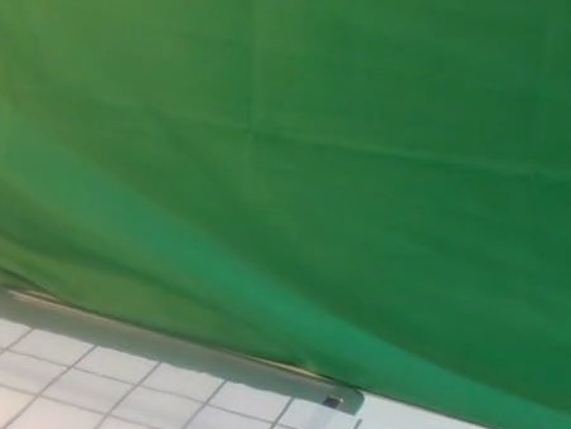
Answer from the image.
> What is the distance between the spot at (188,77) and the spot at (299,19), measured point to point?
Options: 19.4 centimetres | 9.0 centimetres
9.0 centimetres
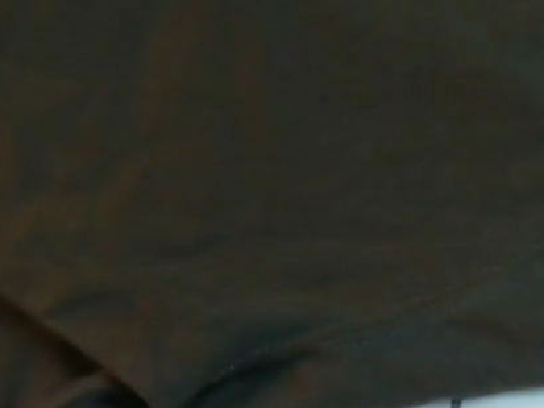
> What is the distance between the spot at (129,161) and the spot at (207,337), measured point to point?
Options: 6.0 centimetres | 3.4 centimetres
6.0 centimetres
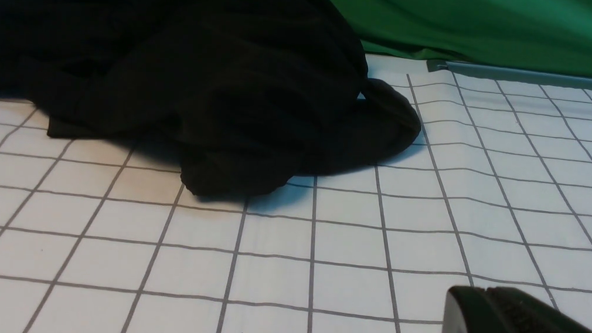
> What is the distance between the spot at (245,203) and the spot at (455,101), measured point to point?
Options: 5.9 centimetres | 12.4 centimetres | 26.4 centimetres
26.4 centimetres
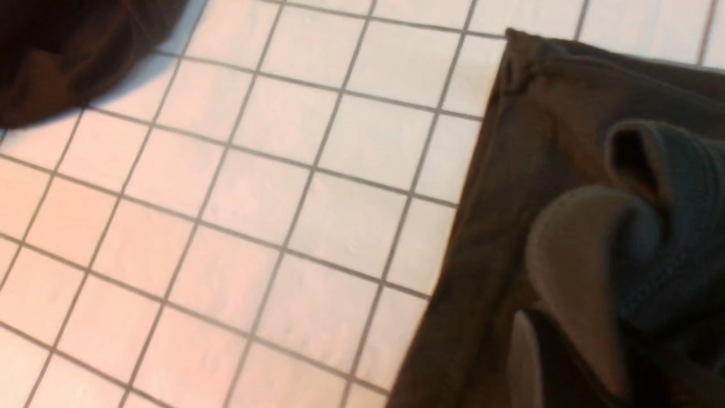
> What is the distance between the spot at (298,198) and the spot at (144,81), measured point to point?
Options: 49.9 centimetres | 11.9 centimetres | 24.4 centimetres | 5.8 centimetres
11.9 centimetres
